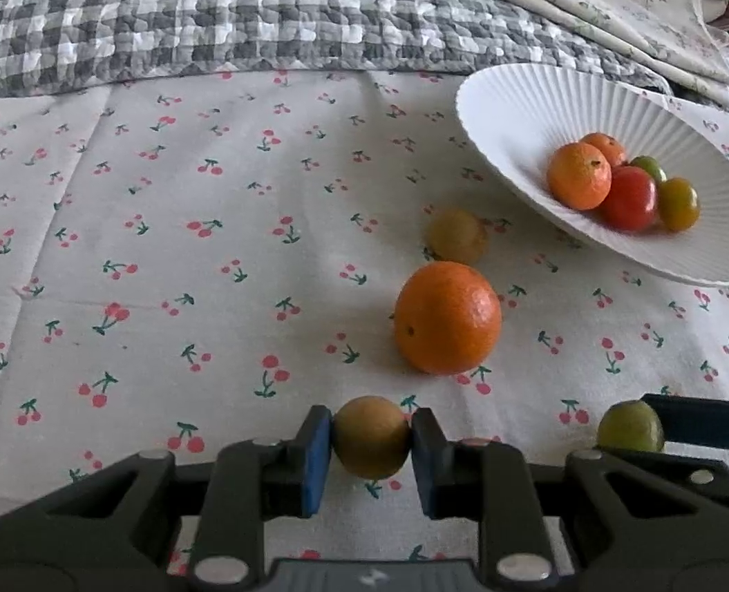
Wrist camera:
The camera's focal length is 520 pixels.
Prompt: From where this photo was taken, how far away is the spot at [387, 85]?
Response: 13.5 inches

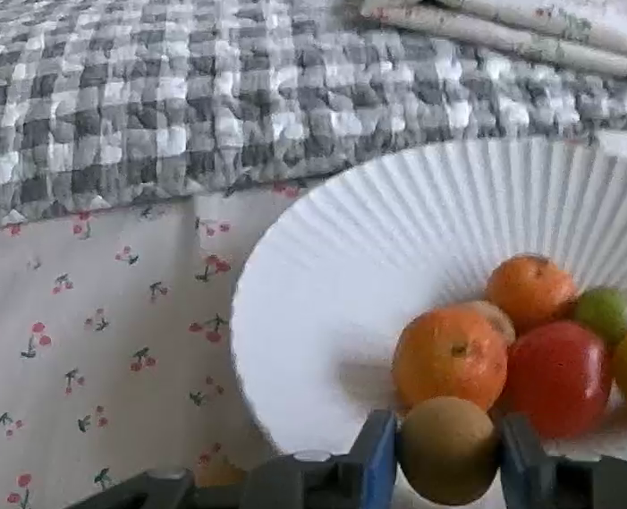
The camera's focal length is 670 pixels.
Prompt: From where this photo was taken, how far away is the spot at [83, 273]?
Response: 12.0 inches

